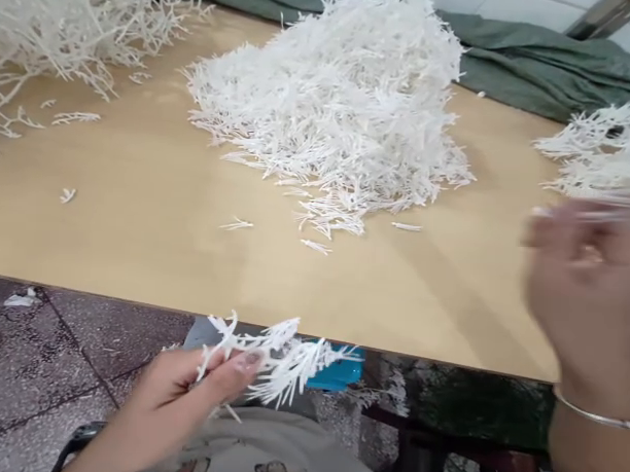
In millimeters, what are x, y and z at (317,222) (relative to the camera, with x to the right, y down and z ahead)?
(0, -17, 333)

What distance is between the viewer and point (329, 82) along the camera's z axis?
0.311m

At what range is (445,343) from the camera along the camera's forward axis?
31.2cm

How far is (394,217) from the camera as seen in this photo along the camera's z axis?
38.2cm

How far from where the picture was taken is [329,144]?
13.66 inches

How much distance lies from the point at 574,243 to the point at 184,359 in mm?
220

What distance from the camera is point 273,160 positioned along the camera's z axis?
1.170ft

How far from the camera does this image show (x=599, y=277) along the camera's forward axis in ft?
0.645

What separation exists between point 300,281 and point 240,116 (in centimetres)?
24.6

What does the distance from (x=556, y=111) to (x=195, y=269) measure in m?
0.645

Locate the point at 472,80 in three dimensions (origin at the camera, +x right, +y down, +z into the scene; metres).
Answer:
(0.221, -0.298, 0.599)

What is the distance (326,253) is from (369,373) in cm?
98.9

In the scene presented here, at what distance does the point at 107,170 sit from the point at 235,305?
0.676 ft

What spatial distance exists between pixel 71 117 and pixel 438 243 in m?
0.413

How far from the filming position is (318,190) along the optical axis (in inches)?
14.28

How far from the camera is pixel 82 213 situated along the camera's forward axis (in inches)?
9.73

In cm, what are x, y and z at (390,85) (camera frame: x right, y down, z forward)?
(6.1, -17.3, 33.9)

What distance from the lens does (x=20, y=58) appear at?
0.312 meters
